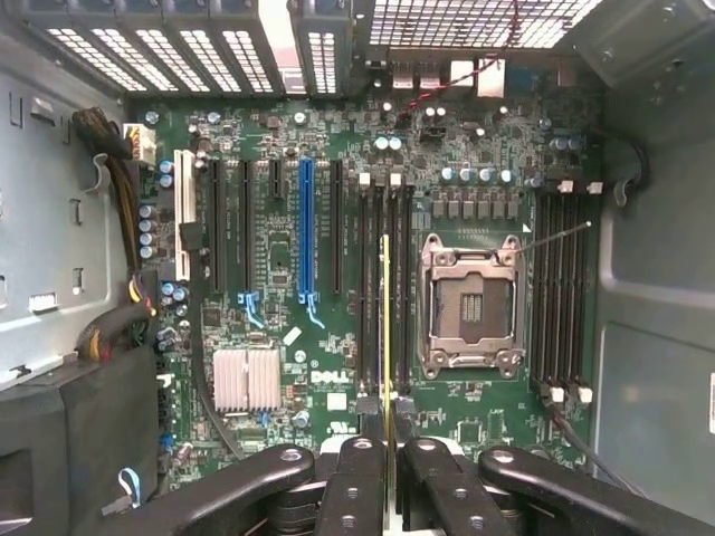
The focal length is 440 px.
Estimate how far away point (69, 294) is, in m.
0.241
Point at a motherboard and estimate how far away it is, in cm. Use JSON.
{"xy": [296, 187], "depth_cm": 30.8}
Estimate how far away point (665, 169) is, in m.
0.258
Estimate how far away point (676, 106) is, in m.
0.245
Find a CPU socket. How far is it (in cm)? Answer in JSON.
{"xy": [470, 313], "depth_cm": 31.4}
